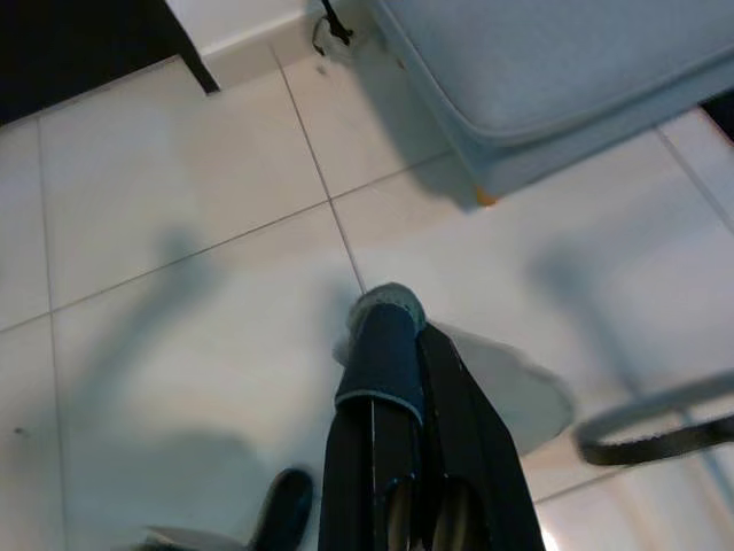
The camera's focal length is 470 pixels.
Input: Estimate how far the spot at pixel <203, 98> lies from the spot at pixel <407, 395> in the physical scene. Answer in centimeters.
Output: 105.7 centimeters
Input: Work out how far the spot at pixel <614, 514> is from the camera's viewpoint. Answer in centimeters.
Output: 62.3 centimeters
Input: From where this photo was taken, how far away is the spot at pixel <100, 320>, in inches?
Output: 33.8 inches
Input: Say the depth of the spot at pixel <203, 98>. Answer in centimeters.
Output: 98.9 centimeters
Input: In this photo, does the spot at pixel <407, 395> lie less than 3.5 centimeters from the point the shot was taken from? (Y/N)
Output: N
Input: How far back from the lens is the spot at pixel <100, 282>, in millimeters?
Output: 884 millimeters
